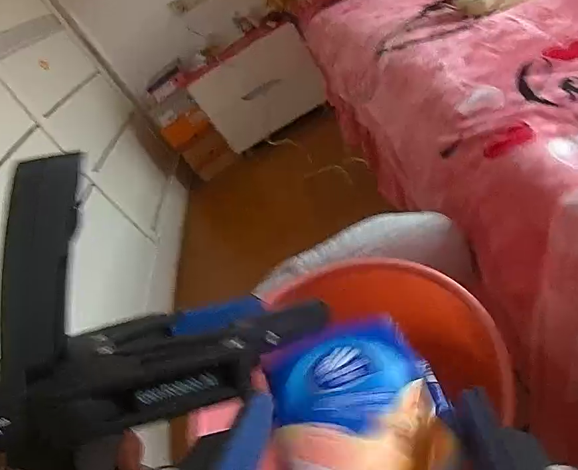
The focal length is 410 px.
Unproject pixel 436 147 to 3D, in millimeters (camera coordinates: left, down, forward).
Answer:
(-160, -102, 430)

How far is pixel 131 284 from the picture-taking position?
4.101 feet

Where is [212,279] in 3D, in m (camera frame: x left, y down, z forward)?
(0.254, 0.139, 1.332)

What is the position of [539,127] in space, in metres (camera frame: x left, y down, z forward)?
(-0.223, -0.108, 0.318)

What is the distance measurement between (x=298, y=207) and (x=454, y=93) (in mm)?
892

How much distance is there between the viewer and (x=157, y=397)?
132 millimetres

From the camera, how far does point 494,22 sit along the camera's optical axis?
569 millimetres

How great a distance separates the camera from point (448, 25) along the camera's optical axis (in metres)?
0.630

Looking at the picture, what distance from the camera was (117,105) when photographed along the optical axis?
5.681 feet

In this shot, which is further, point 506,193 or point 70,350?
point 506,193

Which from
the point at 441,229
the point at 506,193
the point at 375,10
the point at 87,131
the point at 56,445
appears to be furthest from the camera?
the point at 87,131

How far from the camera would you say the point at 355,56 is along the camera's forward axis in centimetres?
80.3

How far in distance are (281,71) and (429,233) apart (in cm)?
141.3

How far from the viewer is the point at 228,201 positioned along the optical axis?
1635mm

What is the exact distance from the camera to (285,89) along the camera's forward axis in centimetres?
163.5

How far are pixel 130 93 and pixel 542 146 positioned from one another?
2018 mm

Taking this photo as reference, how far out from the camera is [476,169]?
351 millimetres

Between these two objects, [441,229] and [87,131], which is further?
[87,131]

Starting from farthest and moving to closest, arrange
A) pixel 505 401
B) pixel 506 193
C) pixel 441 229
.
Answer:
pixel 441 229 > pixel 506 193 > pixel 505 401

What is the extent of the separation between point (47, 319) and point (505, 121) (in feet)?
1.308

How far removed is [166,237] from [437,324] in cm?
144.0

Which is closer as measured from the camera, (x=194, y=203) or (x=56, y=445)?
(x=56, y=445)

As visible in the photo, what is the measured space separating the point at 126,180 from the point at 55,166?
150.7cm
